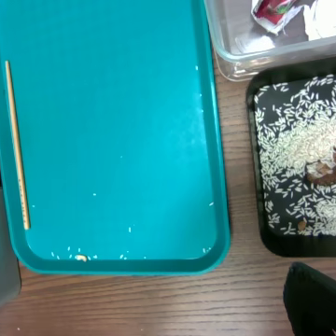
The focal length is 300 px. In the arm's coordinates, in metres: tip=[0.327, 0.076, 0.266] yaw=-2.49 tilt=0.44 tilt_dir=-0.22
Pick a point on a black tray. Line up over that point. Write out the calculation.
Black tray: at (263, 224)
Going straight down, the gripper lands at: (206, 176)
Offset right in the image ≈ 0.064 m
Offset up in the image ≈ -0.050 m
Image right, in the arm's axes = (cos(yaw), sin(yaw)) = (cos(-2.49), sin(-2.49)) = (-0.795, -0.606)
Image up, in the arm's axes = (-sin(yaw), cos(yaw)) = (0.606, -0.795)
Move = offset right × image right + offset up × image up = 0.064 × (-0.795, -0.606) + (-0.050) × (0.606, -0.795) = (-0.081, 0.001) m
New position = tip + move = (0.327, 0.076) + (-0.081, 0.001) = (0.246, 0.077) m
Length of the move = √((-0.081)² + 0.001²) = 0.081 m
Already lined up (within 0.02 m)? 0.081 ≥ 0.02, so no
